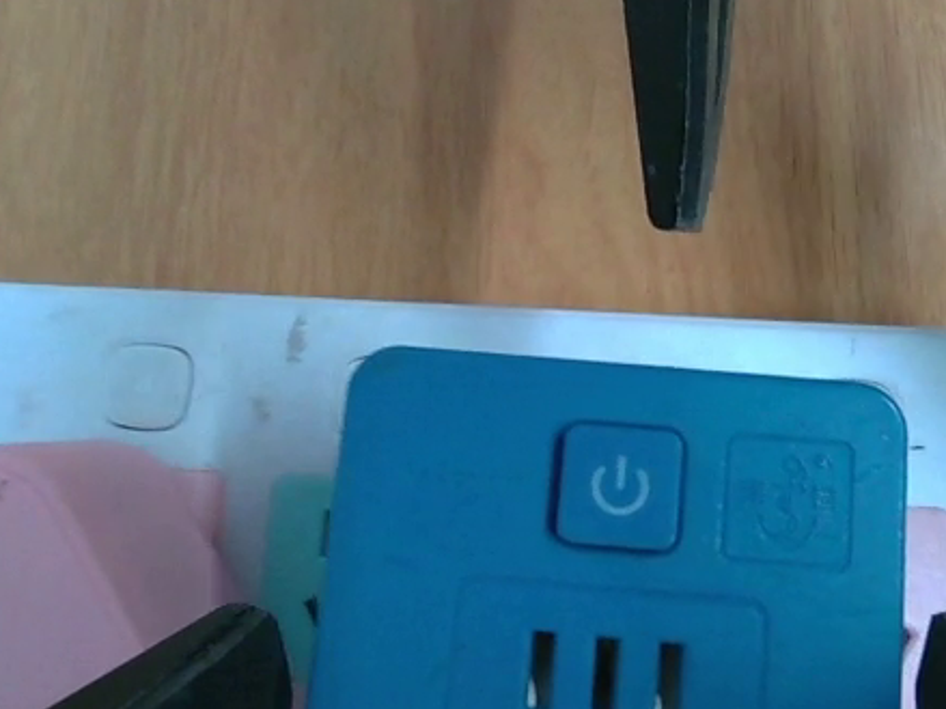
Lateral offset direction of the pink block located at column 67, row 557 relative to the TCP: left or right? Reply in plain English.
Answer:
Compared with the jaws, the pink block located at column 67, row 557 is off to the left.
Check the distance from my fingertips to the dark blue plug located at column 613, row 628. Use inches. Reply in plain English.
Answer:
The straight-line distance between the gripper tips and the dark blue plug located at column 613, row 628 is 0.5 in.
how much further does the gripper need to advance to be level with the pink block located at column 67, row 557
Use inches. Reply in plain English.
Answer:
For the fingertips to be even with the pink block located at column 67, row 557, the arm must advance 0.6 in.
